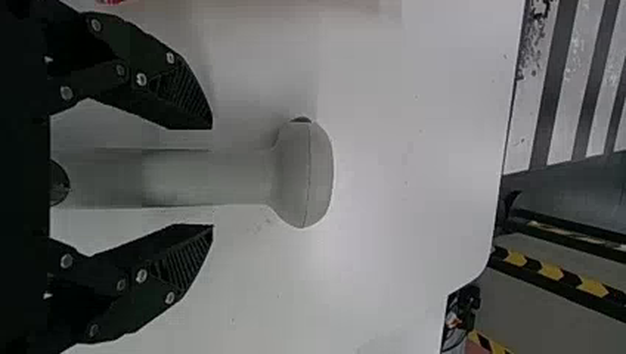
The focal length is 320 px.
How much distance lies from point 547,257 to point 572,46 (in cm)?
160.0

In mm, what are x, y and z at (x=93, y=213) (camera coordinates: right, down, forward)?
(-129, 22, 183)

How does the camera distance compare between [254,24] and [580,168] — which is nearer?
[254,24]

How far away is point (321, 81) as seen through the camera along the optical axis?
25.4 centimetres

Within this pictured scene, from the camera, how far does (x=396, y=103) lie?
308 mm

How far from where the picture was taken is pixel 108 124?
17.8 cm

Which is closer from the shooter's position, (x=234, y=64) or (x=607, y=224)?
(x=234, y=64)

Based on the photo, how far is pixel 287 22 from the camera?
0.228 meters

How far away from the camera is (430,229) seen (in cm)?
38.6

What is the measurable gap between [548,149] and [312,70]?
9.509ft

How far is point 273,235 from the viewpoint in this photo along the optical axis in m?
0.257

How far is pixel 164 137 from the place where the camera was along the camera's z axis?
19.6 cm

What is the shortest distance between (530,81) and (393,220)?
2299mm

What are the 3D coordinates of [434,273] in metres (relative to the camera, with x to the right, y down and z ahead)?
(0.151, 0.127, 0.413)

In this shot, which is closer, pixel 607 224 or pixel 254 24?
pixel 254 24

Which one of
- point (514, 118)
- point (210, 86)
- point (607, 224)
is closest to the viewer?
point (210, 86)

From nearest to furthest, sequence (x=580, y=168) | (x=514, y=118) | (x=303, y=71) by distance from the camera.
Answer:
(x=303, y=71)
(x=514, y=118)
(x=580, y=168)

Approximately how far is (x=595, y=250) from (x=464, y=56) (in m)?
1.891

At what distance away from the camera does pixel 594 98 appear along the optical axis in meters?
2.889

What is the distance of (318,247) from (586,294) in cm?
125.3

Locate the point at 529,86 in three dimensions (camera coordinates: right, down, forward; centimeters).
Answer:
(139.0, -58.9, 209.3)

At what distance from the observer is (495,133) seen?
0.432 meters

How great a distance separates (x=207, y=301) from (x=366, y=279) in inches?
6.59
